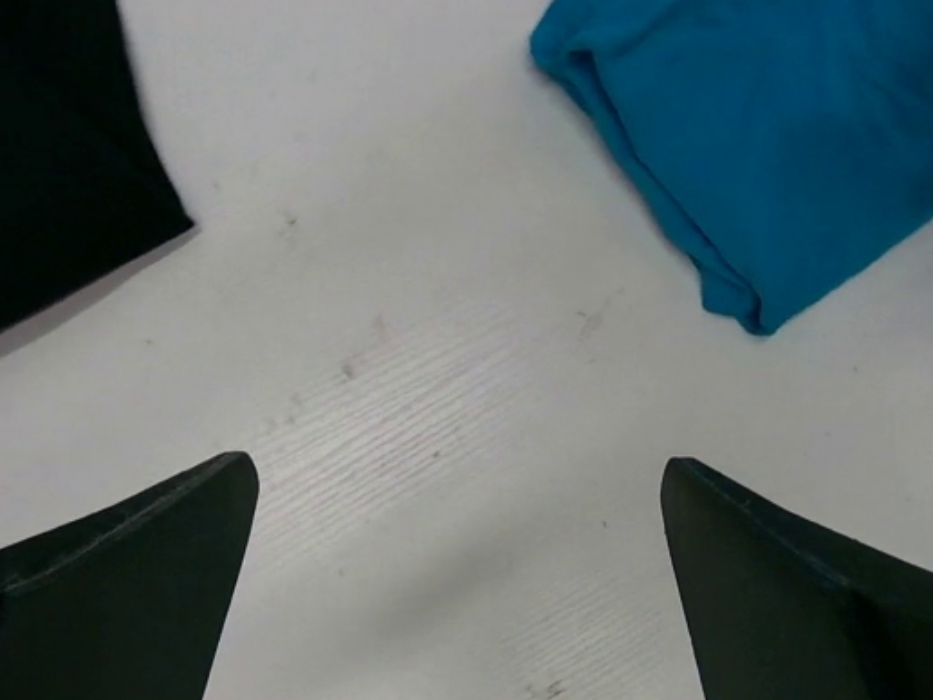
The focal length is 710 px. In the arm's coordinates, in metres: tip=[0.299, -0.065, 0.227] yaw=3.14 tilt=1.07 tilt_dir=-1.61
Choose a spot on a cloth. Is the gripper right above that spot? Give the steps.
Cloth: pixel (798, 101)
Spot straight below the gripper: (445, 499)
Gap right in the image ≈ 0.179 m
Gap up in the image ≈ 0.201 m
Image right, in the arm's axes = (cos(yaw), sin(yaw)) = (cos(3.14), sin(3.14)) = (-1.000, 0.002)
Image up, in the arm's axes = (-sin(yaw), cos(yaw)) = (-0.002, -1.000)
Move = gap right × image right + gap up × image up = 0.179 × (-1.000, 0.002) + 0.201 × (-0.002, -1.000) = (-0.179, -0.201) m
Goal = tip + move = (0.299, -0.065) + (-0.179, -0.201) = (0.120, -0.266) m
Distance to move = √((-0.179)² + (-0.201)²) = 0.269 m
Lined up (within 0.02 m)? 0.269 ≥ 0.02, so no
